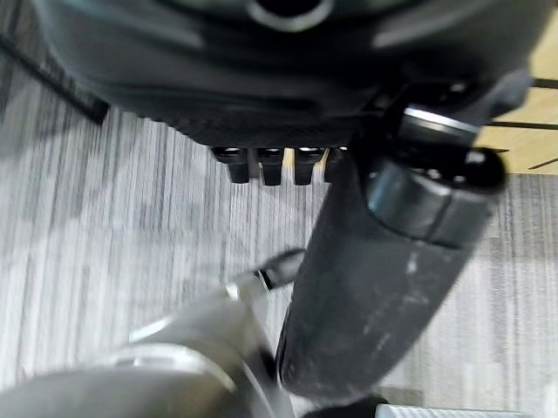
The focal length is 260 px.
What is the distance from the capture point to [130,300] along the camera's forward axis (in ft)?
2.053

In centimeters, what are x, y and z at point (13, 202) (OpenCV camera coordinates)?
(-68.4, -4.5, 64.1)

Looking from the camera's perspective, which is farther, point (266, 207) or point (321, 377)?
point (266, 207)

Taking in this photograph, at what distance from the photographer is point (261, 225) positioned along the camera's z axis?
0.649 metres

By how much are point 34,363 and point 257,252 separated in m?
0.575

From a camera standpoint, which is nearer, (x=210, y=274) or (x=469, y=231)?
(x=469, y=231)

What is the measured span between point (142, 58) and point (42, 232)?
0.831 m

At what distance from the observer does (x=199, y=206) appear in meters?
0.651

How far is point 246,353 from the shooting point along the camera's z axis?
136 mm

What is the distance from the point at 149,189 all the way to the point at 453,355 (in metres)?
0.819

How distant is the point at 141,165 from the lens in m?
0.661

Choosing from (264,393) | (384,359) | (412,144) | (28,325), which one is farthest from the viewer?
(28,325)

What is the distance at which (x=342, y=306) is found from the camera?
66mm

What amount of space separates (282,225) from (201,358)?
539 millimetres

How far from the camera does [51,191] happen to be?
648 mm

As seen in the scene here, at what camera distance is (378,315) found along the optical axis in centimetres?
6.5

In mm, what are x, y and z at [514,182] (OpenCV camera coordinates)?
(548, -95, 658)

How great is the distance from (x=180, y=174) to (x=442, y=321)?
716 mm

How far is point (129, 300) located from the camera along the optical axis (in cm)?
62.6

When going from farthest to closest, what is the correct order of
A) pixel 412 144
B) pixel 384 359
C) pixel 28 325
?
pixel 28 325, pixel 384 359, pixel 412 144

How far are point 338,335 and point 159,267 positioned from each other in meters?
0.658

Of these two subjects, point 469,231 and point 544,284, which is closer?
point 469,231

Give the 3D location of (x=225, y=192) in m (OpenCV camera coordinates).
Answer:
(-0.167, -0.071, 0.656)
